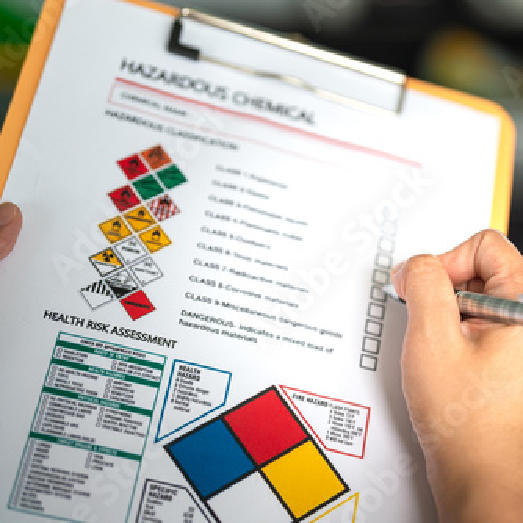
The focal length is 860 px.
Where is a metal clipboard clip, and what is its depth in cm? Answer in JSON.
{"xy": [302, 49], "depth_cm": 44.9}
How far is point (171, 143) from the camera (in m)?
0.420
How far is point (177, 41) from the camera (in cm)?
43.2
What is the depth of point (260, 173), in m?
0.425
